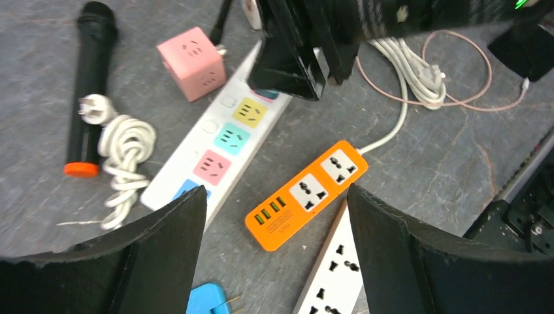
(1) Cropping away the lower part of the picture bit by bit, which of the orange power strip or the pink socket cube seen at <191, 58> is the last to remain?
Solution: the pink socket cube
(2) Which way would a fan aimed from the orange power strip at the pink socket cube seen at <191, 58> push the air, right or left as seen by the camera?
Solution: left
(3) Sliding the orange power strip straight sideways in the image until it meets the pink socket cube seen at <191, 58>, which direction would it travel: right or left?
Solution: left
